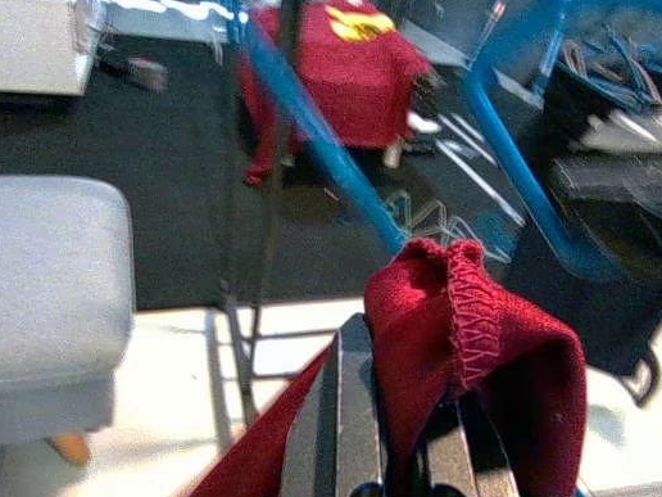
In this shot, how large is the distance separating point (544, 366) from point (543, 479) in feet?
0.060

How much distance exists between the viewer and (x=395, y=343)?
3.09 inches

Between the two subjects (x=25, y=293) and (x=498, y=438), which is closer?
(x=498, y=438)

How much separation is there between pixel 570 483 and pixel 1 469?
3.622 ft

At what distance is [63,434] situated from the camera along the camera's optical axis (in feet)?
2.661

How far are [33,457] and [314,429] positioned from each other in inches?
42.67

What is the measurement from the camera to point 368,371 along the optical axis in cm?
7.8

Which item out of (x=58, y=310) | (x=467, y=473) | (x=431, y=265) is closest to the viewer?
(x=467, y=473)

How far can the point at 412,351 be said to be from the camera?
0.076m

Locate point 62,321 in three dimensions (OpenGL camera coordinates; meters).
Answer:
(-0.383, -0.104, -0.757)

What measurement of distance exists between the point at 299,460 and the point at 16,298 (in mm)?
838

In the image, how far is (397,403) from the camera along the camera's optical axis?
0.241ft

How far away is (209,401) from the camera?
1090 millimetres

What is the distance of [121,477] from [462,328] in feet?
3.352

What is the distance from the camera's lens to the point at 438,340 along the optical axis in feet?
0.243

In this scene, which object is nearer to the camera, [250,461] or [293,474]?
[293,474]

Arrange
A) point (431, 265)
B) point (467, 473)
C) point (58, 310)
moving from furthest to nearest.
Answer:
1. point (58, 310)
2. point (431, 265)
3. point (467, 473)

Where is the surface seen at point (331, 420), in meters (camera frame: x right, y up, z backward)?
(0.000, -0.024, -0.072)

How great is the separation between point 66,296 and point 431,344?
32.84 inches

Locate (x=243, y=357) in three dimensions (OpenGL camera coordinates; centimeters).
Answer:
(-17.4, -21.6, -104.1)

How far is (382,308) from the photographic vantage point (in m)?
0.089

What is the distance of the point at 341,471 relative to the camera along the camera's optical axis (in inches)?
2.58

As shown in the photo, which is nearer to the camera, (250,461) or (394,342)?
(394,342)
